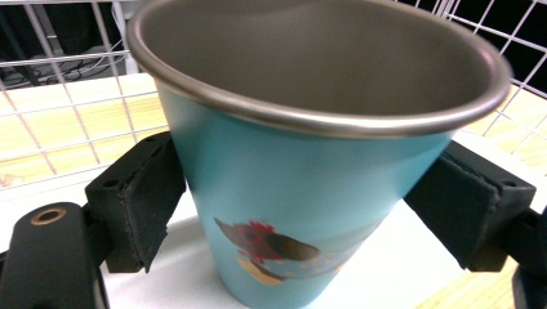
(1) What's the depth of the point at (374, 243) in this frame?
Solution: 157 mm.
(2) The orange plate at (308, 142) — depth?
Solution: Orange plate not found.
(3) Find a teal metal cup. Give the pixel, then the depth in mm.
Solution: (303, 193), 50 mm
